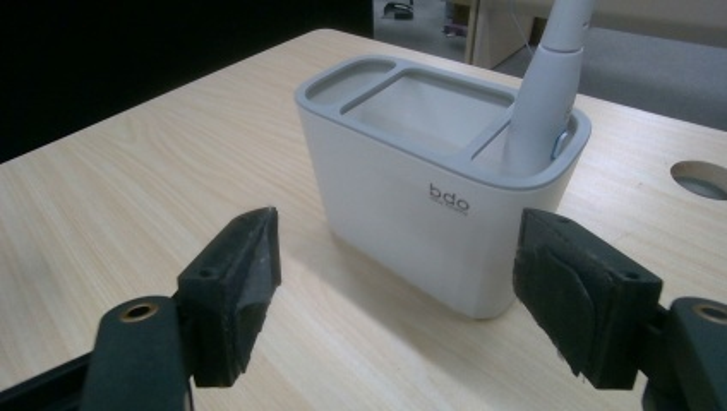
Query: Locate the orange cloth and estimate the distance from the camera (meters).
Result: There isn't an orange cloth in this view.
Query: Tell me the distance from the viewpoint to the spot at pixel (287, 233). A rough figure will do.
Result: approx. 0.29 metres
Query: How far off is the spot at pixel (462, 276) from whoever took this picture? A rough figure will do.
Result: approx. 0.20 metres
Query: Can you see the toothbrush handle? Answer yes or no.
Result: yes
